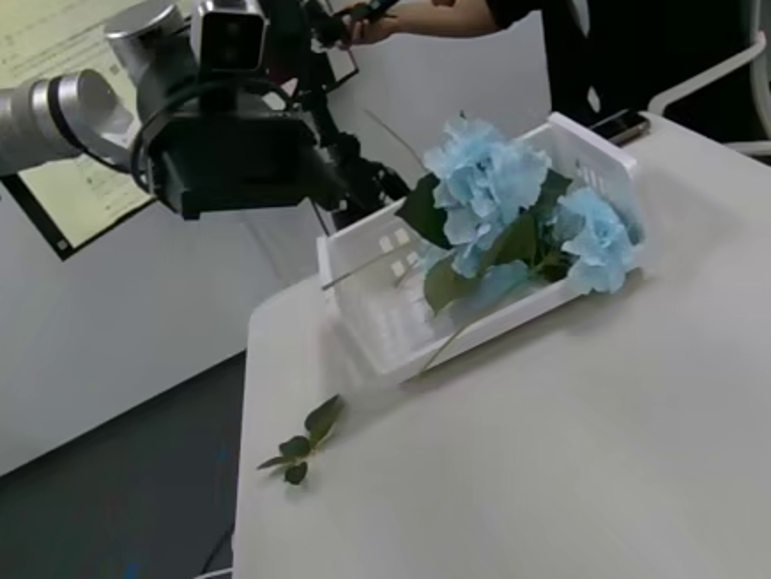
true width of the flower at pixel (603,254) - 65 mm.
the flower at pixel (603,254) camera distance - 721 mm.
